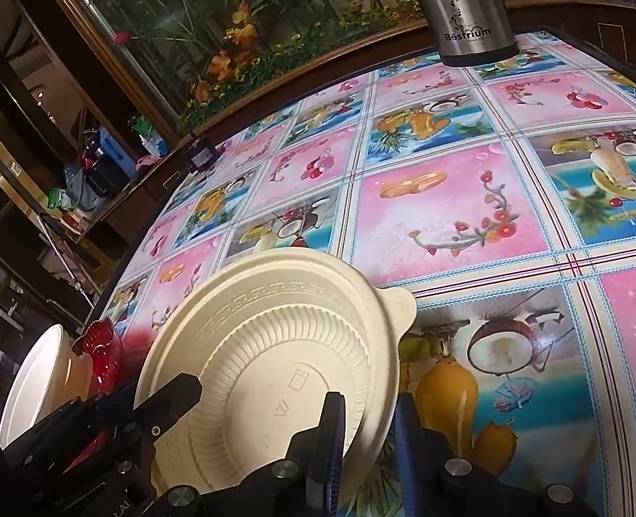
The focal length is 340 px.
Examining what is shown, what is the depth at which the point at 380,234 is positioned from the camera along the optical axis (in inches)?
9.35

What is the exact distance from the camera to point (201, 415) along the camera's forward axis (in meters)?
0.177

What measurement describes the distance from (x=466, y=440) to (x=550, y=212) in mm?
145

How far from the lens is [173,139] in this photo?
4.870 ft

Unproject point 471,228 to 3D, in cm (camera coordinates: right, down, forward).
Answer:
(9.5, -2.1, 19.9)

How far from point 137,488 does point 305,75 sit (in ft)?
4.474

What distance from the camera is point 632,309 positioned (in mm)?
110

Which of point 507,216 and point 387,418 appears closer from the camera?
point 387,418

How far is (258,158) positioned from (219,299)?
14.62 inches

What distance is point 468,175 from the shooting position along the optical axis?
234 mm

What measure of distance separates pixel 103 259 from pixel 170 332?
7.552ft

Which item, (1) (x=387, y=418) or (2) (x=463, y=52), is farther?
(2) (x=463, y=52)

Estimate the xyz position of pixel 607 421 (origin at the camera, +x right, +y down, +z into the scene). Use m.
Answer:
(0.114, 0.060, 0.088)

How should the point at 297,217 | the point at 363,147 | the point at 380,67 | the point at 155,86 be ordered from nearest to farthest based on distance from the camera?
the point at 297,217 < the point at 363,147 < the point at 380,67 < the point at 155,86

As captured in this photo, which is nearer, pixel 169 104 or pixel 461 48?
pixel 461 48

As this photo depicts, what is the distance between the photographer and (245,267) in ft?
0.619

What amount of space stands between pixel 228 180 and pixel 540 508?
1.738 feet

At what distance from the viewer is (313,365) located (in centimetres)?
17.4

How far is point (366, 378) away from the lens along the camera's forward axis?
0.466ft

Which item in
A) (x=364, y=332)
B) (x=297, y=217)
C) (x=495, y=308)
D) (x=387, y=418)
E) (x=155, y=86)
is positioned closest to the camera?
(x=387, y=418)

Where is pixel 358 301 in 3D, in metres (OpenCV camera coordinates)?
(0.016, 0.017, 0.137)

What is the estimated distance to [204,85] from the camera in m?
1.338

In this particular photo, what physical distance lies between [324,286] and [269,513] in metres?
0.113
